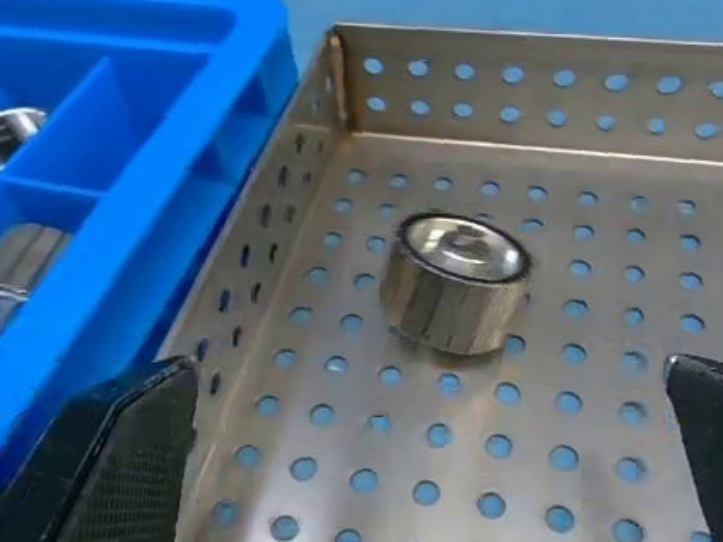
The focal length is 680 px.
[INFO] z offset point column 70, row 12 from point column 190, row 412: 116 mm.
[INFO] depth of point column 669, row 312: 184 mm.
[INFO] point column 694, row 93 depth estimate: 208 mm.
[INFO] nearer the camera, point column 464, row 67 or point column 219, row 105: Point column 219, row 105.
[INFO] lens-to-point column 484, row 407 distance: 168 mm.
